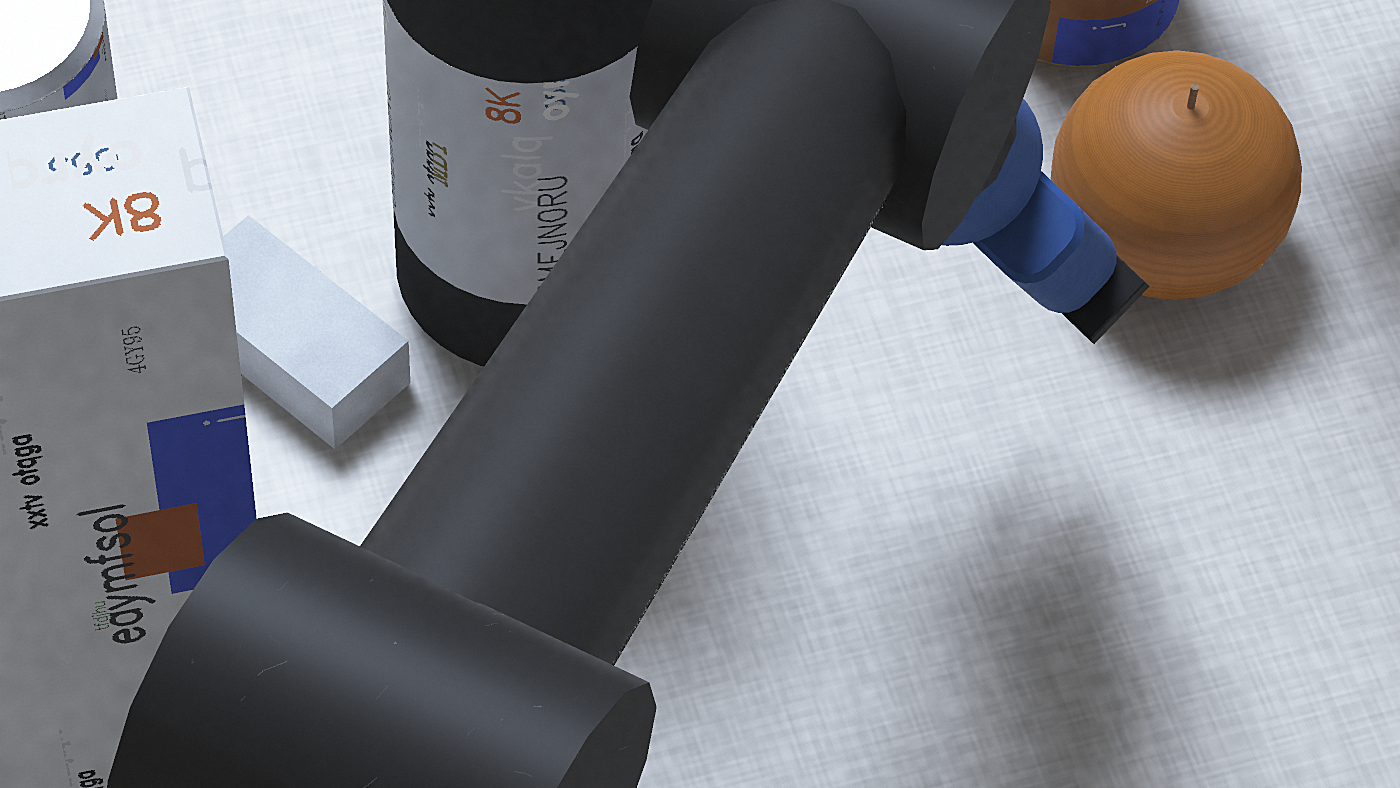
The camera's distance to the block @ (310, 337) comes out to 1.34 m.
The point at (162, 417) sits 1.06 m from the camera.
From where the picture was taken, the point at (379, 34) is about 1.44 m away.
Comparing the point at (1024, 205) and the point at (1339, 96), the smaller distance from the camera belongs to the point at (1024, 205).
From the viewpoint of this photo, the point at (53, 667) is 1.15 m away.
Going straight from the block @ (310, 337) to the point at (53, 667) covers 0.22 m.
